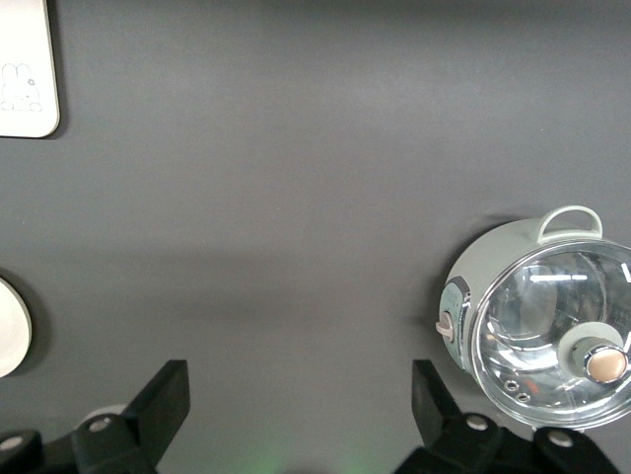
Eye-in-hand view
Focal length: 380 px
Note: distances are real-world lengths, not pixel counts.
Give me the direct distance from the spot at (122, 208) to the spot at (477, 38).
approximately 54.8 cm
What's the z-distance of the spot at (390, 184) from the camera?
approximately 54.0 cm
Tell me the distance from the viewpoint to the spot at (266, 156).
approximately 53.8 cm
whats closer to the camera the spot at (477, 38) or the spot at (33, 317)
the spot at (477, 38)
If you measured straight from the spot at (506, 148) to the spot at (452, 176) with a ruler, what would you get?
approximately 8.1 cm
